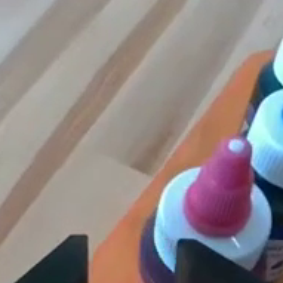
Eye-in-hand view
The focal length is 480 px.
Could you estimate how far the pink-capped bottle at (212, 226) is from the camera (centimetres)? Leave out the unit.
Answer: 10.6
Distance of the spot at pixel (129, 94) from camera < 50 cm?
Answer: yes
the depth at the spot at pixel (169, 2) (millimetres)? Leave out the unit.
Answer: 329
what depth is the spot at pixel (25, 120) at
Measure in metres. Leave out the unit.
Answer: 0.259
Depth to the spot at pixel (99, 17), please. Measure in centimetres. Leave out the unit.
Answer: 31.6
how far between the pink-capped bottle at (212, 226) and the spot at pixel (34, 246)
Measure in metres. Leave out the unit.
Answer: 0.128
